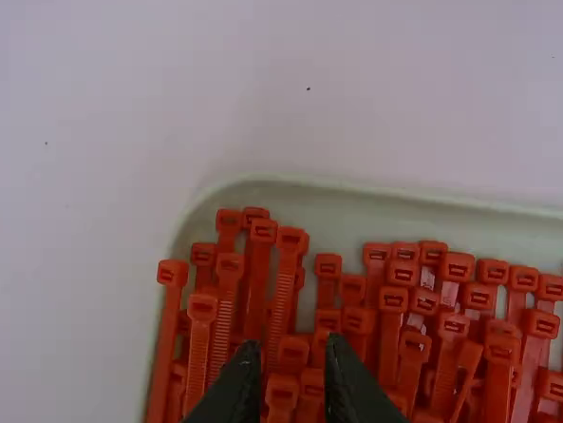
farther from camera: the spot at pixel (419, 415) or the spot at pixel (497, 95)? the spot at pixel (497, 95)
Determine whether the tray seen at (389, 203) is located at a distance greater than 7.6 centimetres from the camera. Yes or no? yes
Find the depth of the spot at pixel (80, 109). 15.9 centimetres
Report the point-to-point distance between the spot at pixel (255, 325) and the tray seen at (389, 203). 6.4 centimetres
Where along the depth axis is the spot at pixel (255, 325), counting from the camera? 12.5 centimetres
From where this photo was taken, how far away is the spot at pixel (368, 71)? 14.7 centimetres
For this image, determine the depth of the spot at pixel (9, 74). 16.6 centimetres
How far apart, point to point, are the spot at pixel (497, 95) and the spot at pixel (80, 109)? 16.9 centimetres
